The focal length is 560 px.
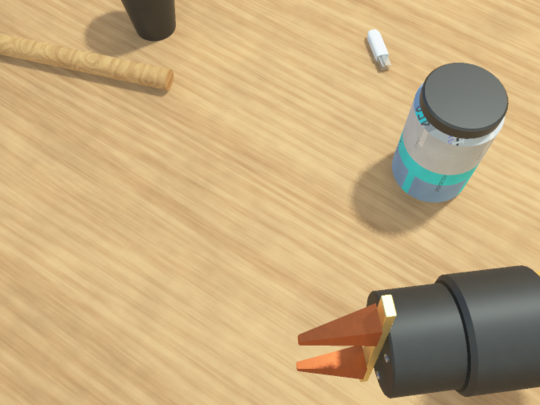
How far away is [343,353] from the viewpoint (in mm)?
363

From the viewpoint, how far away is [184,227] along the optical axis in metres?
0.59

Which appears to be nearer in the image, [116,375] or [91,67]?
[116,375]

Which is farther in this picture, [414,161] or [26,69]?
[26,69]

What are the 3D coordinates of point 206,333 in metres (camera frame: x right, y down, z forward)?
(-0.061, 0.125, 0.536)

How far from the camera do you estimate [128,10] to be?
65.7 centimetres

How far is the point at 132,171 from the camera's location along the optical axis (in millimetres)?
617

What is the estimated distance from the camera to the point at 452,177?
54.2cm

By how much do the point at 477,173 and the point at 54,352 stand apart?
471 millimetres

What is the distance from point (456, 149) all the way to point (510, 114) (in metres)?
0.20

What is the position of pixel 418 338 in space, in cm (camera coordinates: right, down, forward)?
(8.3, 7.7, 31.3)

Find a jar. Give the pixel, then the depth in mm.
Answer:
[448,131], 483 mm

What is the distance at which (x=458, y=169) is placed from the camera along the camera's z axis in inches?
20.72

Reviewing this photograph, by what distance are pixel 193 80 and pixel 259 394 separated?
36.9 centimetres

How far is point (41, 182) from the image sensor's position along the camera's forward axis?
612mm

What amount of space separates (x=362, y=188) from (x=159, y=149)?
0.754 feet

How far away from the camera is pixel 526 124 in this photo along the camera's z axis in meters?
0.64

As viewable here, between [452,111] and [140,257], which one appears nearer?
[452,111]

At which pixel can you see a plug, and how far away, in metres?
[378, 49], 0.674 metres
